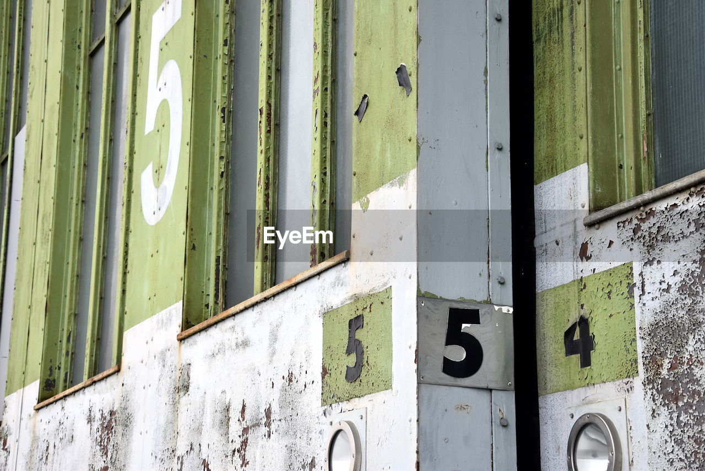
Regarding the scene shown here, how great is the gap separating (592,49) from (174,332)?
10.0 feet

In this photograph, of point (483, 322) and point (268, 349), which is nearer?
point (483, 322)

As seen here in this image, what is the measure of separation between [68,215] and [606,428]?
6.26 metres

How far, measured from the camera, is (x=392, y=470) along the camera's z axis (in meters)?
2.99

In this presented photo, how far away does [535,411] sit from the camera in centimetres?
305

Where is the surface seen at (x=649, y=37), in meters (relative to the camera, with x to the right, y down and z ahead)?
(1.07, -0.71, 3.07)

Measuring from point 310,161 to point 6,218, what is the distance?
263 inches

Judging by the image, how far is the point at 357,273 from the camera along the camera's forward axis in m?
3.45

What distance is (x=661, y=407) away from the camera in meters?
2.54

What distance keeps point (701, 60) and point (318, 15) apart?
1.96m

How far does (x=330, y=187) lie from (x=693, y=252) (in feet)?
6.18

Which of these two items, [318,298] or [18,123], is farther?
[18,123]

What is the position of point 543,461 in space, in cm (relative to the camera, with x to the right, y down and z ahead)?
(67, 79, 298)

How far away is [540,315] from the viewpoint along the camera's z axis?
3.13m

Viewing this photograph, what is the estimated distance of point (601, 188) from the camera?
9.75 feet

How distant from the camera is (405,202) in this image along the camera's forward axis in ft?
10.4

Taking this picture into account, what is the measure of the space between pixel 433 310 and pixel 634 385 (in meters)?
0.72

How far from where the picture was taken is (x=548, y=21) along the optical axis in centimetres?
334

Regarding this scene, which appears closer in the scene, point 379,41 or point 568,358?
point 568,358

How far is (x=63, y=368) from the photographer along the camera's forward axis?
24.5 ft

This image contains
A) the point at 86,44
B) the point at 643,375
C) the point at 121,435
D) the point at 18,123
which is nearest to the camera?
the point at 643,375

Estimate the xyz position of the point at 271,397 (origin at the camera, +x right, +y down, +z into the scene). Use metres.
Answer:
(-0.37, 0.75, 3.96)

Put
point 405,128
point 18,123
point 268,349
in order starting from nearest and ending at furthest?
point 405,128 < point 268,349 < point 18,123
